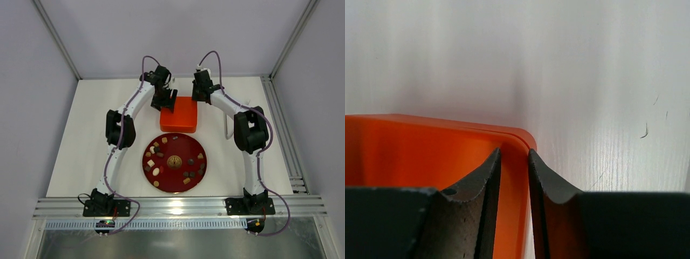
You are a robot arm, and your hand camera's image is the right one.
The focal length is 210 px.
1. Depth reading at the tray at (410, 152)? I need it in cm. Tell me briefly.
Looks like 16.1 centimetres.
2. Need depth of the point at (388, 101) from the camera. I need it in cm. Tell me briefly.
The depth is 23.4 centimetres.
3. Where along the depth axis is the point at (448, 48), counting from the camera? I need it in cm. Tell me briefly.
Somewhere near 21.9 centimetres.
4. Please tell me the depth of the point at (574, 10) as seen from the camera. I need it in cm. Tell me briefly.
19.9 centimetres, roughly.
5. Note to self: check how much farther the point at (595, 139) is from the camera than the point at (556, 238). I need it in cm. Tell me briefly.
By about 15.2 centimetres.
